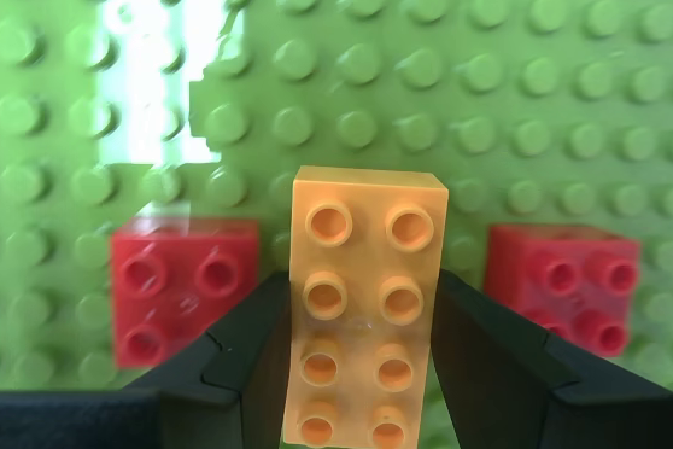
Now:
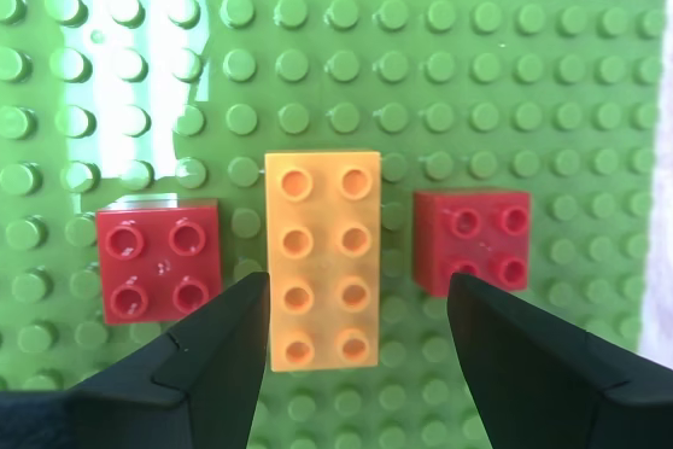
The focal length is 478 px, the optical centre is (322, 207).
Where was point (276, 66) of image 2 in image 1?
[340, 64]
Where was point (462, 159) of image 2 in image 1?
[553, 191]
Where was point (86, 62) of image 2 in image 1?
[110, 44]
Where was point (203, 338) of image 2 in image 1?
on the gripper
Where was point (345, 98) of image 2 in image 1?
[421, 108]
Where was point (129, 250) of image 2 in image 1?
[148, 284]
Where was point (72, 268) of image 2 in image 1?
[81, 291]
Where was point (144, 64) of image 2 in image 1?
[179, 51]
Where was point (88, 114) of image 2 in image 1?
[109, 108]
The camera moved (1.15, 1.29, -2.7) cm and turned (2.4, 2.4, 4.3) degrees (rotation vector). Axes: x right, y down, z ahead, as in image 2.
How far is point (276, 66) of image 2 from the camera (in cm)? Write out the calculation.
In image 1: (340, 64)
Lens distortion: small
With the camera's turn undone = (340, 64) rotated by (-2.4, -2.4, -4.3) degrees = (310, 85)
Disparity in x = 310 − 276 = 34 px
Pixels from centre = 310 − 322 = -12 px
Depth = (focal length × move right − pixels from centre × move ahead) ÷ disparity = (478 × 1.15 − (-12) × (-2.7)) ÷ 34 = (549.7 − 32.4) ÷ 34 = 517.3 ÷ 34 = 15.2 cm
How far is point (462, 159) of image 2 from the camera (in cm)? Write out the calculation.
In image 1: (553, 191)
Lens distortion: small
With the camera's turn undone = (553, 191) rotated by (-2.4, -2.4, -4.3) degrees = (527, 195)
Disparity in x = 527 − 462 = 65 px
Pixels from centre = 527 − 322 = 205 px
Depth = (focal length × move right − pixels from centre × move ahead) ÷ disparity = (478 × 1.15 − 205 × (-2.7)) ÷ 65 = (549.7 − (-553.5)) ÷ 65 = 1103.2 ÷ 65 = 17.0 cm
